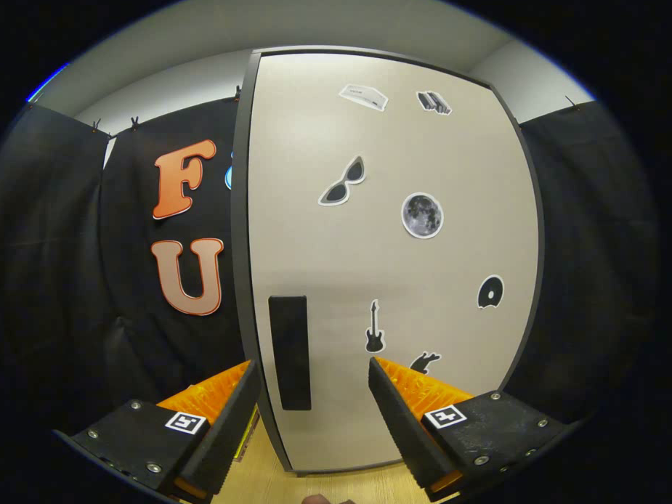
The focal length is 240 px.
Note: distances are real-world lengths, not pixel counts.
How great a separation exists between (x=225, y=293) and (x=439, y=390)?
2.107 feet

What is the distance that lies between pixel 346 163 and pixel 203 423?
10.06 inches

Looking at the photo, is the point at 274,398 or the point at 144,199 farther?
the point at 144,199

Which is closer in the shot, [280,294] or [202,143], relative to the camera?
[280,294]

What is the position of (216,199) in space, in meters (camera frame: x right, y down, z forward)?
(-0.335, -0.178, 0.605)

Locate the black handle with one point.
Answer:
(289, 353)

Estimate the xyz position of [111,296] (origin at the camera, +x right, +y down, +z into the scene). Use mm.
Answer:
(-831, 178, 574)

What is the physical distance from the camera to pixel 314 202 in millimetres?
227

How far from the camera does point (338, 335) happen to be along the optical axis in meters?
0.232

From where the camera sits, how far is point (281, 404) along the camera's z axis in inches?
8.93

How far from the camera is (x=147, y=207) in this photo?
59.7 cm

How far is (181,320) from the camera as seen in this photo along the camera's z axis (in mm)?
619

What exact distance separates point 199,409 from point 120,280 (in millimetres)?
881

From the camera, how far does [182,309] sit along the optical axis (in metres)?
0.613

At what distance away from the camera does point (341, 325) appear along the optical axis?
0.232 m

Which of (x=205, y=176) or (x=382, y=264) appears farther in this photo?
(x=205, y=176)

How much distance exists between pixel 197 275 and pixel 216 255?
95mm

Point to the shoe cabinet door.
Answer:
(394, 262)

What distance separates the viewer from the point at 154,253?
23.64 inches
